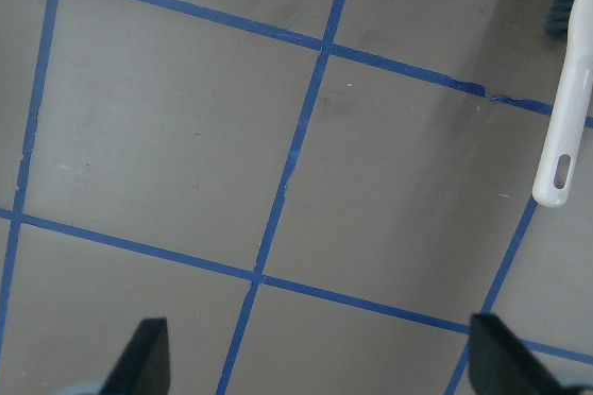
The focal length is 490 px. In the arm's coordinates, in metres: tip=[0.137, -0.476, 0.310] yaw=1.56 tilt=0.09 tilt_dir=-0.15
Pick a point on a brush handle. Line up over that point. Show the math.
Brush handle: pixel (592, 21)
Spot straight below the gripper: (296, 148)
Offset right in the image ≈ 0.233 m
Offset up in the image ≈ 0.110 m
Image right, in the arm's axes = (cos(yaw), sin(yaw)) = (cos(1.56), sin(1.56)) = (0.011, 1.000)
Image up, in the arm's axes = (-sin(yaw), cos(yaw)) = (-1.000, 0.011)
Move = offset right × image right + offset up × image up = 0.233 × (0.011, 1.000) + 0.110 × (-1.000, 0.011) = (-0.107, 0.234) m
Target = tip + move = (0.137, -0.476) + (-0.107, 0.234) = (0.030, -0.242) m
Distance to move = √((-0.107)² + 0.234²) = 0.257 m
Already lined up (within 0.02 m)? 0.257 ≥ 0.02, so no
